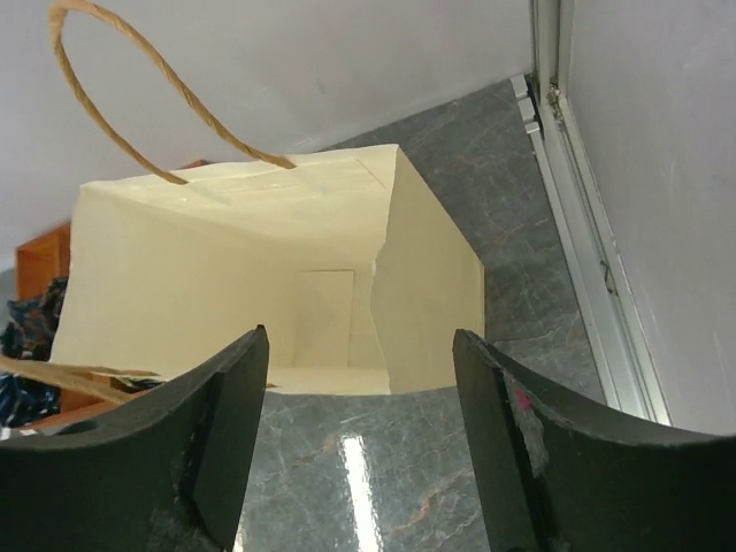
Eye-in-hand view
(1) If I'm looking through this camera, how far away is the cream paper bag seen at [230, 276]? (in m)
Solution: roughly 0.39 meters
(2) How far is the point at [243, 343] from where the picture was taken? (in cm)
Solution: roughly 13 centimeters
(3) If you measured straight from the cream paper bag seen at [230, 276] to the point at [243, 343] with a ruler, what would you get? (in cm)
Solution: roughly 27 centimeters
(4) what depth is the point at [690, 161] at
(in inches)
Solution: roughly 9 inches
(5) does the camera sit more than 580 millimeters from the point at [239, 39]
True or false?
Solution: false
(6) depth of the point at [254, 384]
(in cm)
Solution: roughly 13 centimeters
